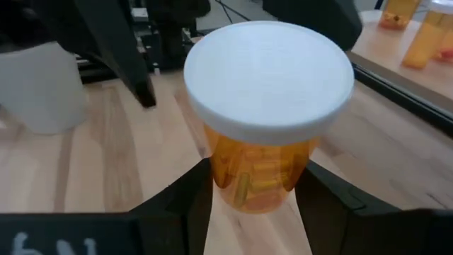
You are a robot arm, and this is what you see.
1. Treated as a south-up map, would the small orange bottle at <436, 25> lie to the south of the white cap at <270, 74>?
a: no
b: yes
b: yes
2. In a depth map coloured red for near and blue for far, would the small orange bottle at <436, 25> be bluer than the white cap at <270, 74>?
a: no
b: yes
b: yes
3. Which side of the small orange bottle at <436, 25>, left or right in the image, would need padding to protect it from a sideways knock against the white cap at <270, 74>?
a: left
b: right
a: left
4. To get the small orange bottle at <436, 25> out of the picture by the longest sideways route, do I slide it right or left?
a: left
b: right
a: left
